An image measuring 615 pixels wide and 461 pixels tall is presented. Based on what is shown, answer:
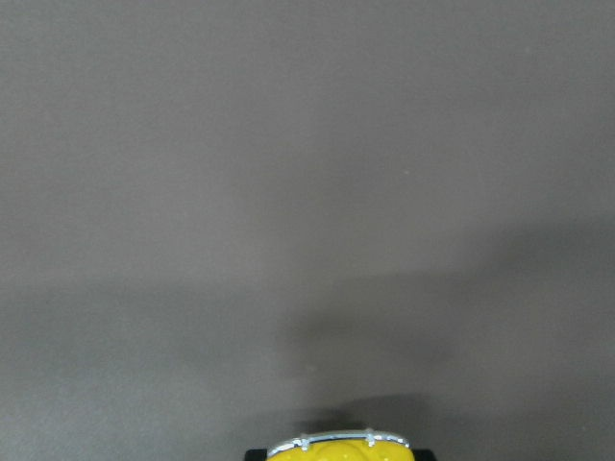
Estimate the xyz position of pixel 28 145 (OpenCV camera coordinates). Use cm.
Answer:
(-8.5, -2.7, 13.5)

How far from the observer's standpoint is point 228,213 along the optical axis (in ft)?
0.483

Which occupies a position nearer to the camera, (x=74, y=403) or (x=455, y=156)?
(x=455, y=156)

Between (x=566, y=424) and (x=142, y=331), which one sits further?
(x=566, y=424)

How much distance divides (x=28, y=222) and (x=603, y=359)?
0.720 ft

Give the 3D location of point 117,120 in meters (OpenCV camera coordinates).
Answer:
(-0.058, -0.034, 0.135)

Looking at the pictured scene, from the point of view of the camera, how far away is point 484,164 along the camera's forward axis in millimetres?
149

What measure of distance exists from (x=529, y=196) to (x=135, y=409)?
164mm

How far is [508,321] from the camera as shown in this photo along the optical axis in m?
0.170

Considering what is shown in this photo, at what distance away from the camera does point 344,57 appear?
0.441 feet

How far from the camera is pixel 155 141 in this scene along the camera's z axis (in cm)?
13.8

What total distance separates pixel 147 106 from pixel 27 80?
0.034 meters

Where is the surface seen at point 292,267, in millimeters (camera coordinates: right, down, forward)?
(-5, 12, 155)

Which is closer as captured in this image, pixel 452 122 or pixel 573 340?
pixel 452 122

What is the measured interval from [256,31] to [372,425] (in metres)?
0.153

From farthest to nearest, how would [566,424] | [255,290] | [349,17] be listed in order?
[566,424]
[255,290]
[349,17]

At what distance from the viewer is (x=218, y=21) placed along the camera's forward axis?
0.129 metres

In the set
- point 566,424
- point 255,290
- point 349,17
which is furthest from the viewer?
point 566,424

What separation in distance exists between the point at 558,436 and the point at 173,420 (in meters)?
0.162

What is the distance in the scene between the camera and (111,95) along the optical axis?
0.133 m

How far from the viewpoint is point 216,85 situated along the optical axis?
134 millimetres

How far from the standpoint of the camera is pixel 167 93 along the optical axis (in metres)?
0.134

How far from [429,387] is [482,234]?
66 mm
